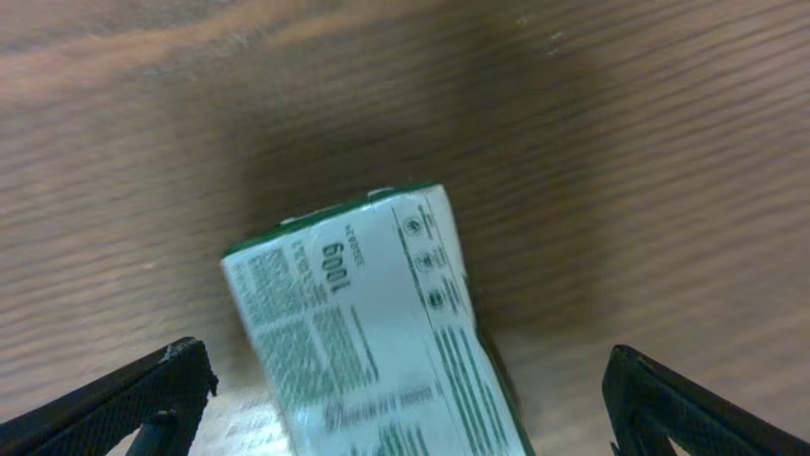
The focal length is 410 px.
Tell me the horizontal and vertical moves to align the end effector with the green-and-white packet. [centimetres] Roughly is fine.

1 cm to the left; 1 cm up

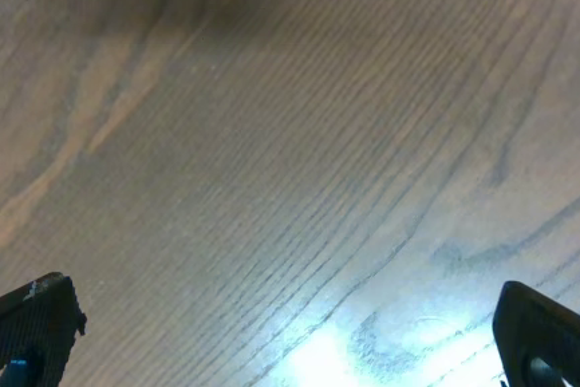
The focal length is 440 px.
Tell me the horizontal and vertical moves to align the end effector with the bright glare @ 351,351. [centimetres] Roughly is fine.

4 cm to the right; 14 cm down

